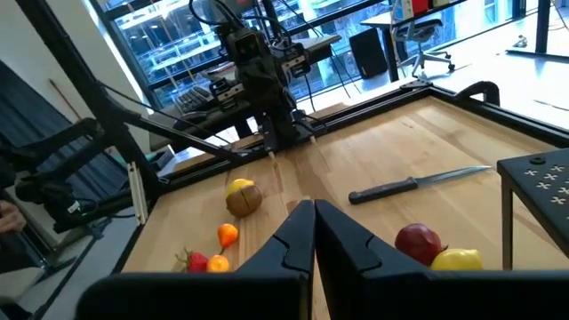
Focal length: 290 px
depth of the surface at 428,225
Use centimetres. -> 37.5 centimetres
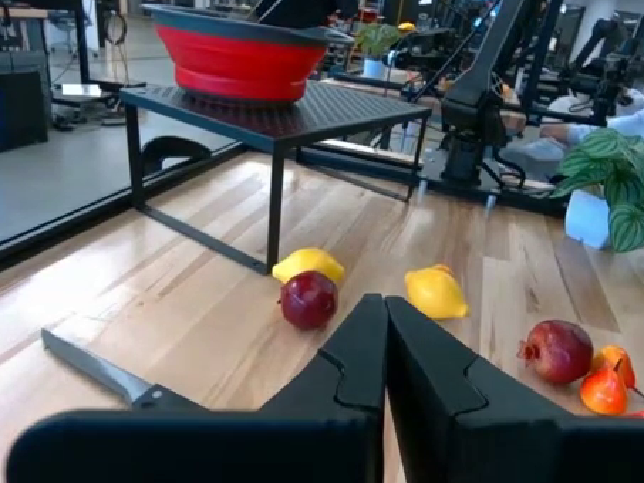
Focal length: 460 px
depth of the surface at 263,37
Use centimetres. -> 42.0 centimetres
